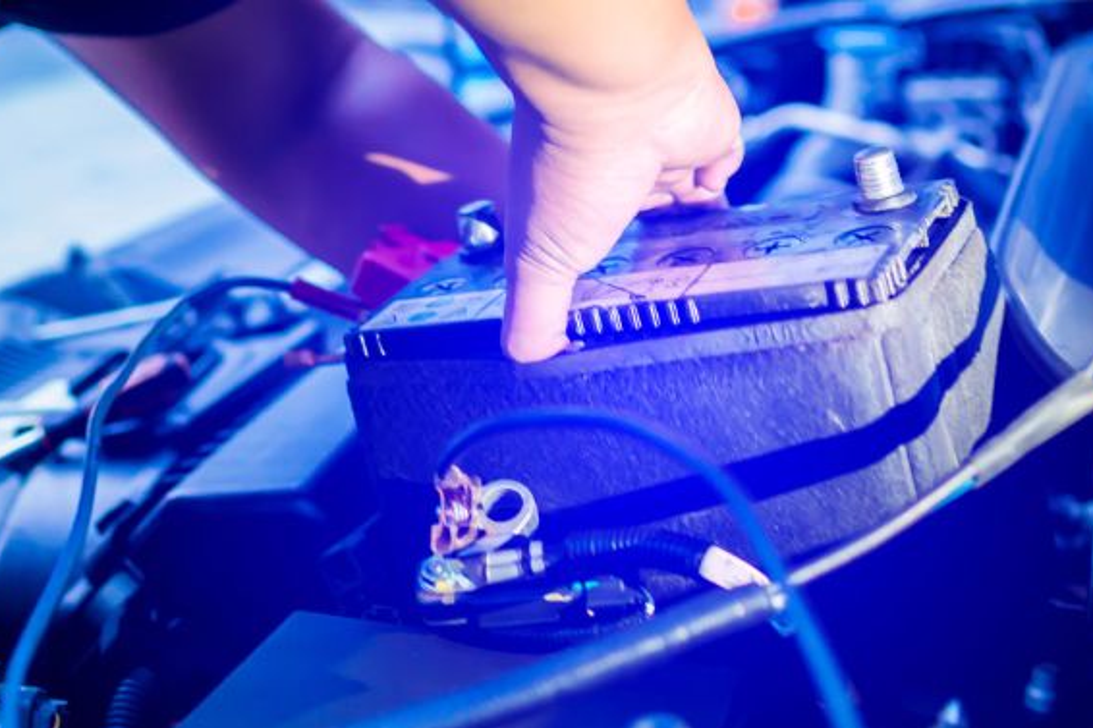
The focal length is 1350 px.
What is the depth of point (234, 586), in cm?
61.1
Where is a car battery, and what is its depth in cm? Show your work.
Position in the image: (709, 367)
Endpoints: (360, 421), (997, 331)
Size in the image = sqrt((997 - 360)**2 + (421 - 331)**2) = 643 px
Actual size ~ 23.0 cm
Depth = focal length * actual size / size in the image = 1350 * 23.0 / 643 = 48.3 cm
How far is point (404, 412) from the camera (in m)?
0.524
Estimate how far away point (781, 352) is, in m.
0.450
